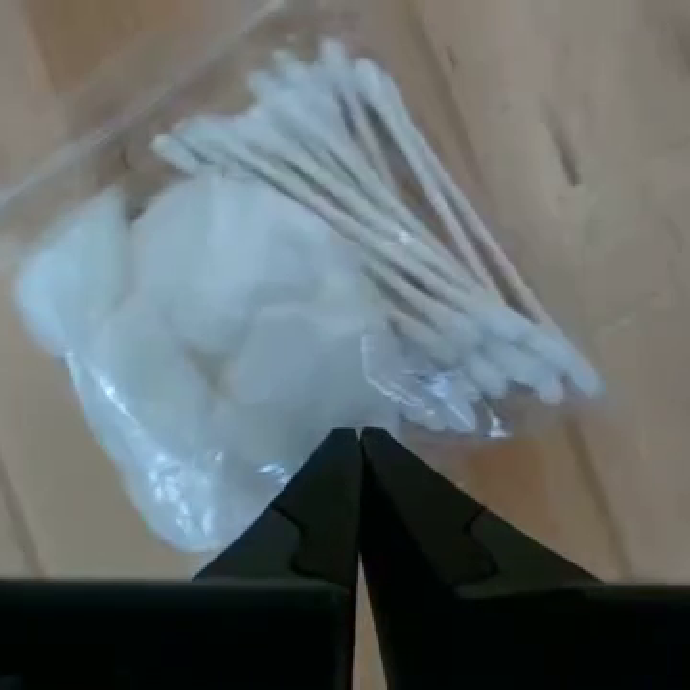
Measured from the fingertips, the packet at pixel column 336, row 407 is 13 mm away.
